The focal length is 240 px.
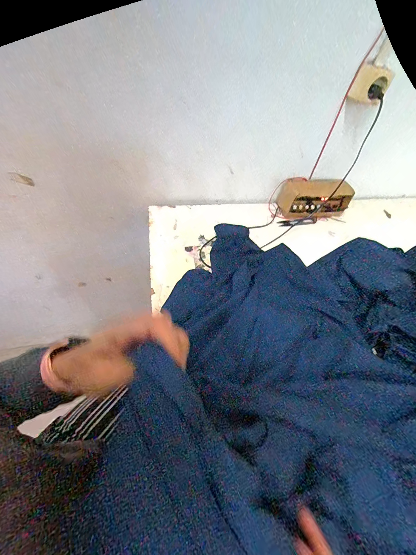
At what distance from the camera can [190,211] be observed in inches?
25.36

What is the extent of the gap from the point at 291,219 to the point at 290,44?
1.167 ft

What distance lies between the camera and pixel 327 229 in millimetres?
651

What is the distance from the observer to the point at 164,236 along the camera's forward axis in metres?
0.590

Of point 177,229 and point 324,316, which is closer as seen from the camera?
point 324,316

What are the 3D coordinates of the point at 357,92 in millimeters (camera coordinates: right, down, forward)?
(320, -395, 511)

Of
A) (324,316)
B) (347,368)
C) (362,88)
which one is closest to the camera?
(347,368)

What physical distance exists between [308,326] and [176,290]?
24.7 centimetres

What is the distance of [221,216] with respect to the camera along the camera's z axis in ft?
2.102

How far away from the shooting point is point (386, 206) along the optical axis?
729 millimetres

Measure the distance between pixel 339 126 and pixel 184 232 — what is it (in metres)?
0.454

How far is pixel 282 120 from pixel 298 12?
0.567ft

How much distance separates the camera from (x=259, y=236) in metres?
0.609

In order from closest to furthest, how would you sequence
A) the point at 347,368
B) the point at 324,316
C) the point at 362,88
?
the point at 347,368, the point at 324,316, the point at 362,88

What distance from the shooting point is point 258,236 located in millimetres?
607

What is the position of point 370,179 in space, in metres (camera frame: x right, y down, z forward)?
(0.481, -0.290, 0.706)

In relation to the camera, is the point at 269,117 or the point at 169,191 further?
the point at 169,191

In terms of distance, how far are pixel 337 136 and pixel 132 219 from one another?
0.582 metres

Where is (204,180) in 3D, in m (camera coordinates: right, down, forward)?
(-0.008, -0.258, 0.636)

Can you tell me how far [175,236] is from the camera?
0.587m

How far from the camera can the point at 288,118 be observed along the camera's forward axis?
0.549 m

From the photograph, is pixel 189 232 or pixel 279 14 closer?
pixel 279 14

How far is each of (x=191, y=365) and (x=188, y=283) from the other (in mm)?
160
